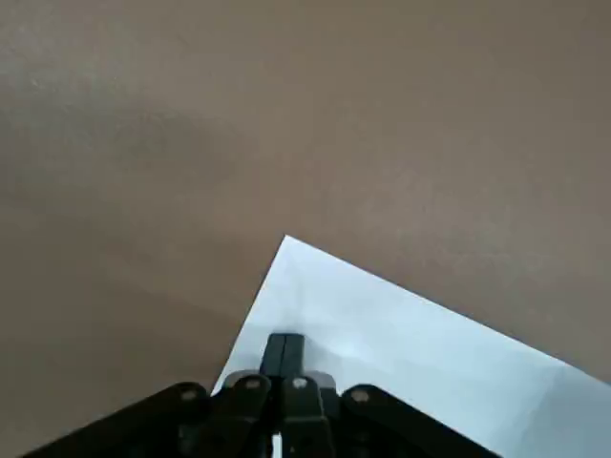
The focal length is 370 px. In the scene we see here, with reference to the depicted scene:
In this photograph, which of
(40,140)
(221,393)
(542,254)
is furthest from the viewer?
(542,254)

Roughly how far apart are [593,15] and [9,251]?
0.255 meters

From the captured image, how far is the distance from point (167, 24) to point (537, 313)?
0.197m

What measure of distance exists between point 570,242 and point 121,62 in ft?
0.664

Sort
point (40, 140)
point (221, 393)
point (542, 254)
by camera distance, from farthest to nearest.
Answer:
point (542, 254) > point (40, 140) > point (221, 393)

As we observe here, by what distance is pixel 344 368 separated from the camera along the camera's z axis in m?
0.161

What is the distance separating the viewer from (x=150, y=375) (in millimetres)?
153

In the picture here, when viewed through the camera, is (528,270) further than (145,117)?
Yes

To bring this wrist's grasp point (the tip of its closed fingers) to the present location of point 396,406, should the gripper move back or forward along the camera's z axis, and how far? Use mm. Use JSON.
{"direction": "back", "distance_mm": 59}

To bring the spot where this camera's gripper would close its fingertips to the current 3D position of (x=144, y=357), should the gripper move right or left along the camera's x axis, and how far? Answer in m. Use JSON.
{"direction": "left", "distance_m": 0.059}

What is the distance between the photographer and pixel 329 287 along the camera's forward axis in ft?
0.512

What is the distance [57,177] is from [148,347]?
0.248 feet

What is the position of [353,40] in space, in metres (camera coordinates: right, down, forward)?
(0.018, -0.077, 0.146)

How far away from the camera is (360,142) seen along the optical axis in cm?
15.1

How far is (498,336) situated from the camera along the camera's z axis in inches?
6.53

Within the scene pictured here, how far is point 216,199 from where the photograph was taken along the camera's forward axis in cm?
14.8

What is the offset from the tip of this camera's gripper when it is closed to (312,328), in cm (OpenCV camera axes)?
(1.1, -1.1, 0.1)

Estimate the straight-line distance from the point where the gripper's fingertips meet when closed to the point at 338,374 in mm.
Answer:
25

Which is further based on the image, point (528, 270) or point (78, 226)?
point (528, 270)

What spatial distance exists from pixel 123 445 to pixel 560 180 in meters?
0.187

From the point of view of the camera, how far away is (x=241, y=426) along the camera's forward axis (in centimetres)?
8.3

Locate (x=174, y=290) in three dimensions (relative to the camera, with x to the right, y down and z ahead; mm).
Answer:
(-54, 23, 150)

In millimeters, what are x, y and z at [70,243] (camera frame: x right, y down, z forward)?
(-93, 4, 144)

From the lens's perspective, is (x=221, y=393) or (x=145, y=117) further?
(x=145, y=117)

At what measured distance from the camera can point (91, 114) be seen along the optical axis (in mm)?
139

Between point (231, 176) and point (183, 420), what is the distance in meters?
0.088

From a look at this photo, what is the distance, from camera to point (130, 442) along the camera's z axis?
0.086m
